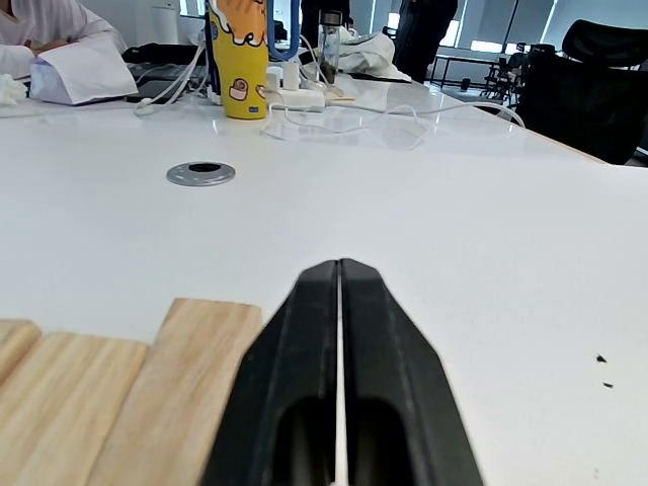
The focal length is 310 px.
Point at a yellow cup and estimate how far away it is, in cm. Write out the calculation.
Position in the image: (239, 24)
Edge pixels: (214, 60), (267, 58)
Apparent size = √((267 − 214)² + (60 − 58)²) = 53 px
Real size ≈ 7.8 cm
Depth = focal length × real size ÷ apparent size = 310 × 7.8 ÷ 53 = 45.6 cm
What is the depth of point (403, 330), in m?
0.066
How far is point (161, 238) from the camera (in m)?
0.195
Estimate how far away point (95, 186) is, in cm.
25.0
